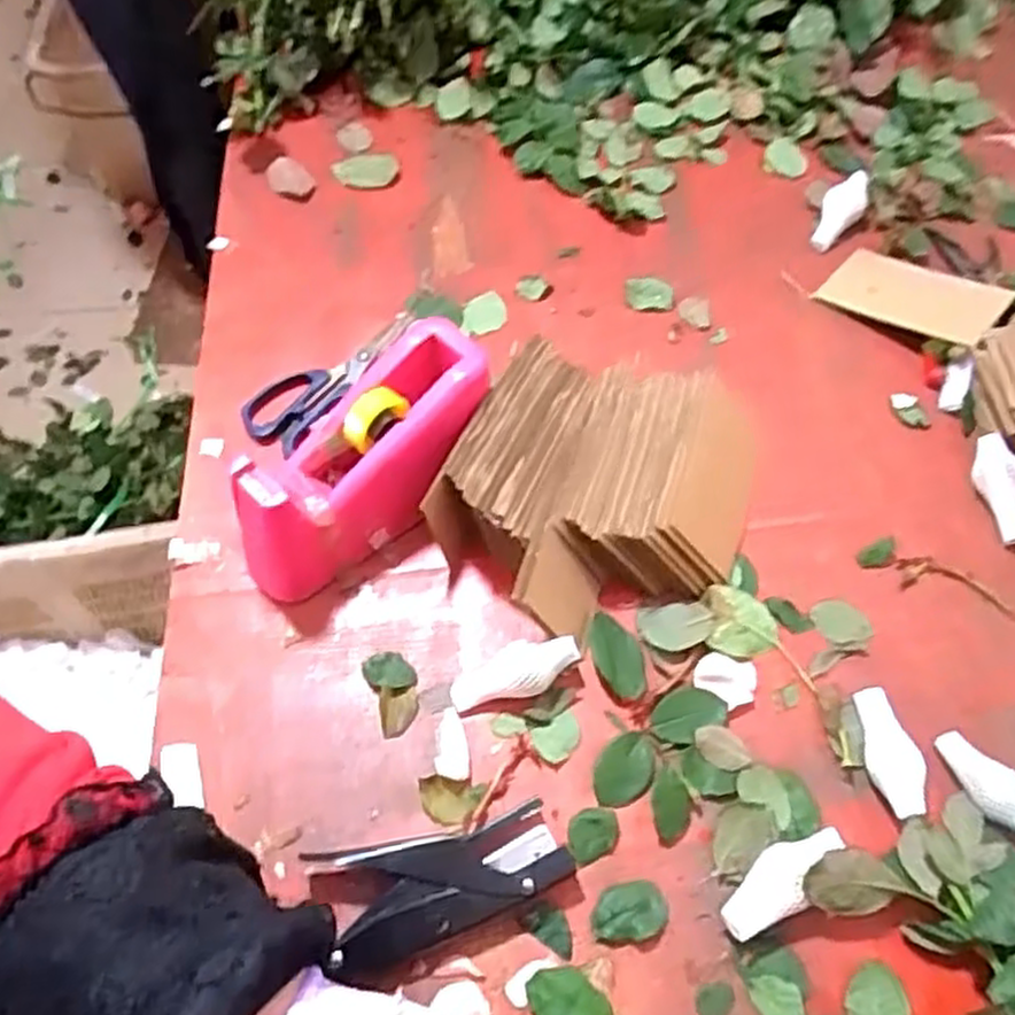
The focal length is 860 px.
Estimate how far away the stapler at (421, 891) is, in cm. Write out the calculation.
Edge pixels: (344, 930), (572, 875)
Actual span across the line of sight ≈ 13.3 cm
Span in the image = √((572 - 344)² + (930 - 875)²) = 235 px
Distance from the camera = focal length · actual span / span in the image = 860 · 13.3 / 235 = 48.7 cm
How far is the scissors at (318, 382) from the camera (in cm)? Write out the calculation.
Edge pixels: (408, 313), (281, 453)
Actual span across the line of sight ≈ 15.3 cm
Span in the image = √((408 - 281)² + (453 - 313)²) = 189 px
Distance from the camera = focal length · actual span / span in the image = 860 · 15.3 / 189 = 69.6 cm
